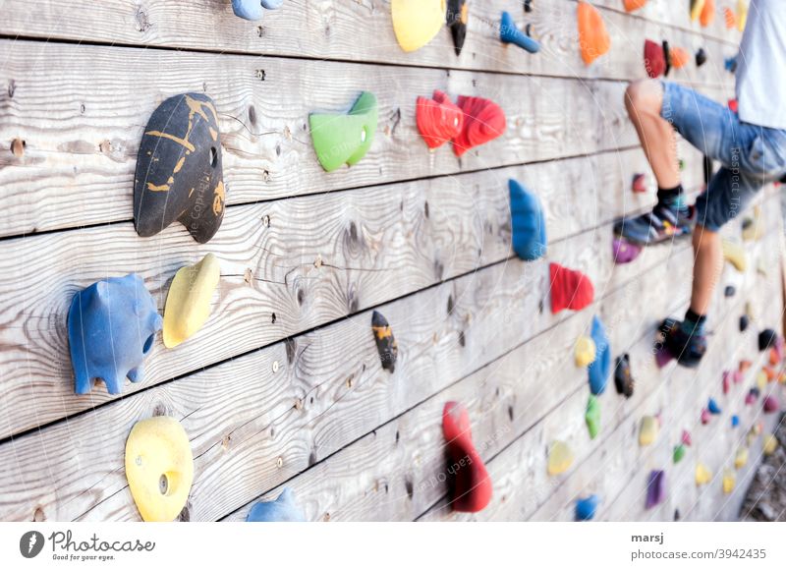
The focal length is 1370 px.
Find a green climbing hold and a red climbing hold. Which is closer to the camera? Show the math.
Green climbing hold: pixel (345, 134), depth ≈ 197.6 cm
Red climbing hold: pixel (464, 462), depth ≈ 239.0 cm
Comparison: 197.6 < 239.0
Closer: green climbing hold
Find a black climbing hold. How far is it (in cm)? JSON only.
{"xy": [181, 168], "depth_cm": 167.7}
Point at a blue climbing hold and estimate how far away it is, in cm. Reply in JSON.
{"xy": [111, 332], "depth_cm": 160.1}
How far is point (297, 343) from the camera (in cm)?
196.6
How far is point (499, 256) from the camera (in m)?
2.503
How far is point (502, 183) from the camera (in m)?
2.476
